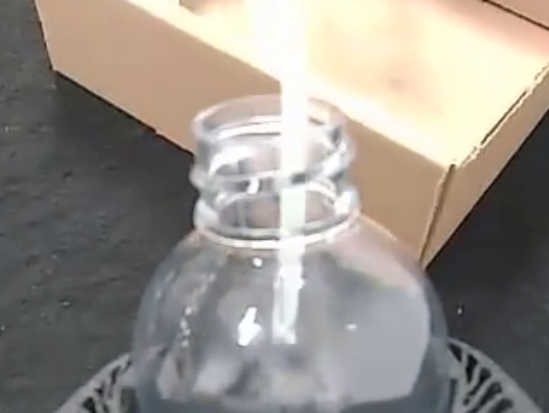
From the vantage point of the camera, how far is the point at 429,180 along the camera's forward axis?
0.198 meters

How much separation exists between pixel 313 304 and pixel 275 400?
1.3 centimetres

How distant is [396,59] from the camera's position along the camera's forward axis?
0.979 feet

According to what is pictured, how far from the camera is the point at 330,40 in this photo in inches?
11.96

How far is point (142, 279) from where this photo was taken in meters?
0.230

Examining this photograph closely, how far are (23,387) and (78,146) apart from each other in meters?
0.086

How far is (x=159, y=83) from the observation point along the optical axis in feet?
0.811

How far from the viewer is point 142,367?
4.42 inches

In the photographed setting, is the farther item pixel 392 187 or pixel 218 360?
pixel 392 187

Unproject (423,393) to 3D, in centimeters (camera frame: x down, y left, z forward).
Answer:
(2.5, -2.0, 10.5)

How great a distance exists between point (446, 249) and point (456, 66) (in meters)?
0.089

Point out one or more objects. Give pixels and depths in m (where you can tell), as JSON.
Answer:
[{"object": "clear open bottle", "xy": [285, 408]}, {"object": "cardboard box", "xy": [473, 11], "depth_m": 0.321}]

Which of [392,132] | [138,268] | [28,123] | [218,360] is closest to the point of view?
[218,360]

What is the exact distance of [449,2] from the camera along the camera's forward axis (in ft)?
1.065

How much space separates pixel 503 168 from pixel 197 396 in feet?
0.615

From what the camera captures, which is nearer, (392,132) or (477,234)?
(392,132)

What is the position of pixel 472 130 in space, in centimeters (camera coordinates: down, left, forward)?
(-2.7, -7.0, 27.4)

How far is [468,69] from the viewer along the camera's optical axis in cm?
29.6
